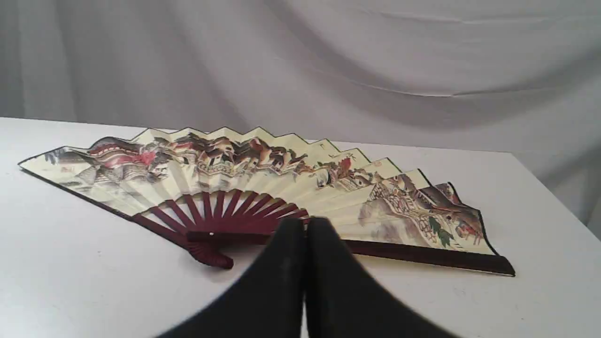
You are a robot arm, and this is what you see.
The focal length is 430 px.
How far off is the spot at pixel 416,22 from whoever took this picture?
Answer:
43.7 inches
Give the depth of the spot at pixel 170,110 relative to the camera.
Answer:
51.4 inches
How far from the camera would you say the spot at pixel 381,28 is?
Answer:
44.4 inches
Kindly provide the distance between the spot at pixel 407,227 and the spot at pixel 381,28.
Answer:
30.6 inches
Please report the distance between the lens and the spot at pixel 485,60.
Answer:
44.8 inches
how far the spot at pixel 296,98 from the spot at pixel 436,80
Answer:
15.5 inches
